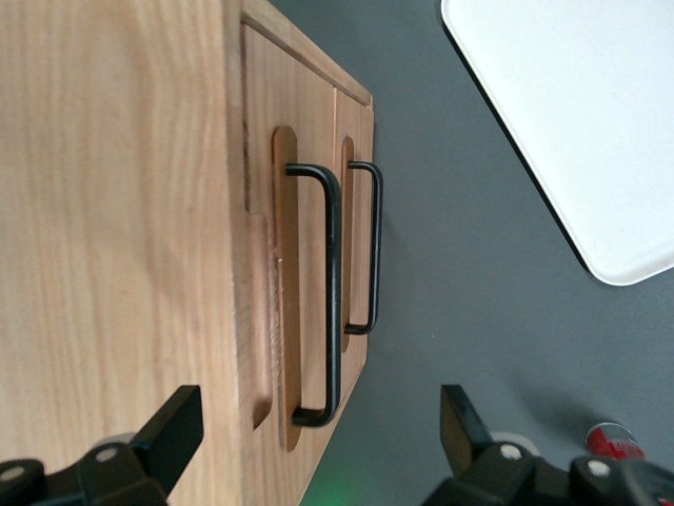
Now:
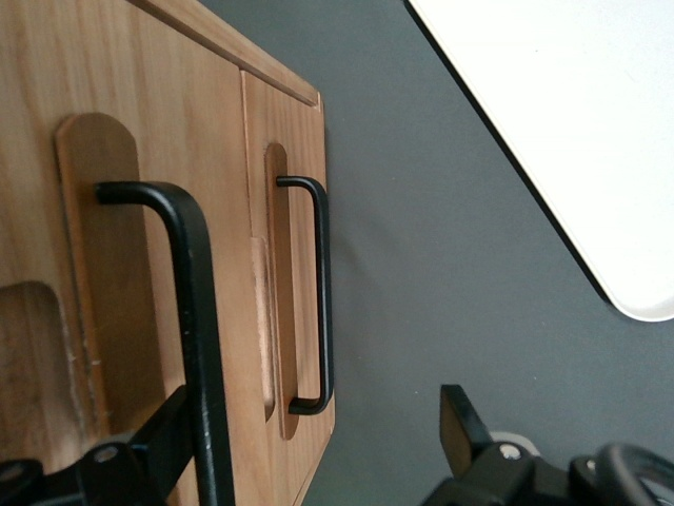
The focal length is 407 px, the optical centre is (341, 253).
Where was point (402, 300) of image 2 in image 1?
[427, 262]
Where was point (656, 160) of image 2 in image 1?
[630, 161]
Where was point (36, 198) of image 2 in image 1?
[266, 171]
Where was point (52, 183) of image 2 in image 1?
[270, 163]
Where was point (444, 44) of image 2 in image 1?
[473, 62]
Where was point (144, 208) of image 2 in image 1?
[303, 178]
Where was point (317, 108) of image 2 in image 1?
[369, 107]
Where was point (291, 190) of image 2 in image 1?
[354, 171]
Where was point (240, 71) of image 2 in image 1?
[333, 88]
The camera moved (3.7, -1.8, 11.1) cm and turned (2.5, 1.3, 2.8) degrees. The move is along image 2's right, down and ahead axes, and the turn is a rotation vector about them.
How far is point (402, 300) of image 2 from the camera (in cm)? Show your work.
In image 1: (427, 262)
Lens distortion: small
Without the rotation = (427, 262) rotated by (-2.5, -1.3, -2.8) degrees = (418, 276)
Disparity in y = 276 - 300 = -24 px
Pixels from centre = 276 - 253 = 23 px
Depth = (focal length · move down - pixels from centre · move ahead) / disparity = (407 · (-1.8) - 23 · 11.1) / (-24) = (-732.6 - 255.3) / (-24) = -987.9 / (-24) = 41.2 cm
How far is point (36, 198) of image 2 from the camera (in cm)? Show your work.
In image 1: (266, 171)
Lens distortion: small
Without the rotation = (266, 171) rotated by (-2.5, -1.3, -2.8) degrees = (254, 193)
Disparity in x = 254 - 36 = 218 px
Pixels from centre = 254 - 341 = -87 px
Depth = (focal length · move right - pixels from centre · move ahead) / disparity = (407 · 3.7 - (-87) · 11.1) / 218 = (1505.9 - (-965.7)) / 218 = 2471.6 / 218 = 11.3 cm
